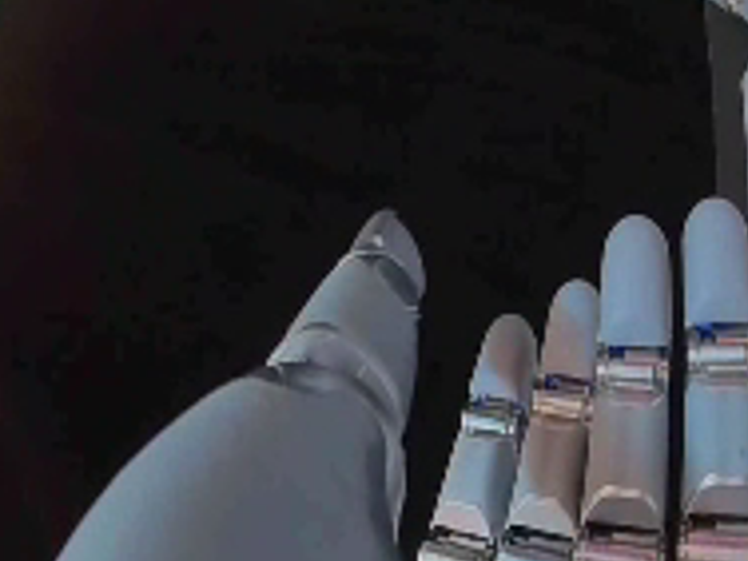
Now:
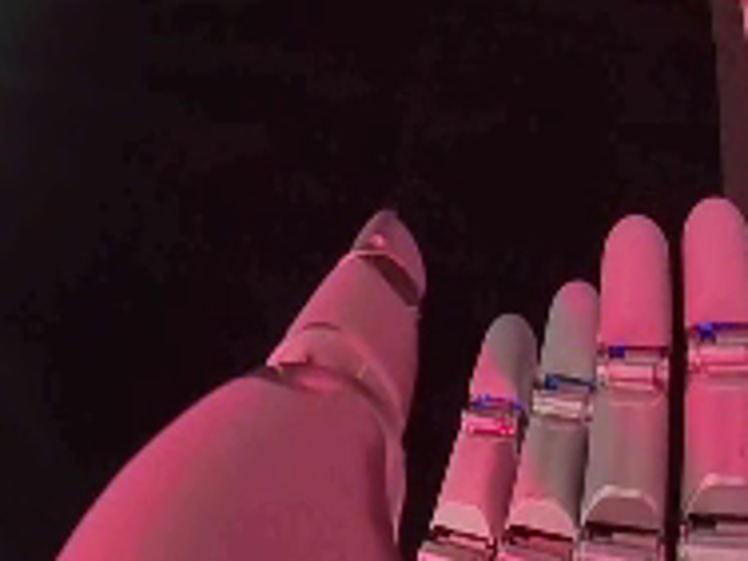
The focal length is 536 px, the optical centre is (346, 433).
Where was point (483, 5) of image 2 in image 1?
[489, 80]
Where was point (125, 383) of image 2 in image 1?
[114, 430]
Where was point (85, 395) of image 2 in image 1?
[74, 438]
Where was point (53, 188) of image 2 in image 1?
[53, 223]
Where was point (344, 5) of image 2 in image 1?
[351, 68]
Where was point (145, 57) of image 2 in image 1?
[151, 100]
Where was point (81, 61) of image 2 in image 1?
[88, 96]
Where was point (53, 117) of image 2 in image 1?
[57, 149]
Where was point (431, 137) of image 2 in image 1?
[431, 210]
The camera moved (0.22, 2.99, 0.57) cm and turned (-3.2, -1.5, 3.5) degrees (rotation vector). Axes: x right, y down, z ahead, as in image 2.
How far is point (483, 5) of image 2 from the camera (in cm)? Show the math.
In image 1: (489, 80)
Lens distortion: too large to triangulate
Estimated depth ≈ 65.5 cm
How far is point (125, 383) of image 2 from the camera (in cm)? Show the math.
In image 1: (114, 430)
Lens distortion: too large to triangulate
Estimated depth ≈ 67.0 cm
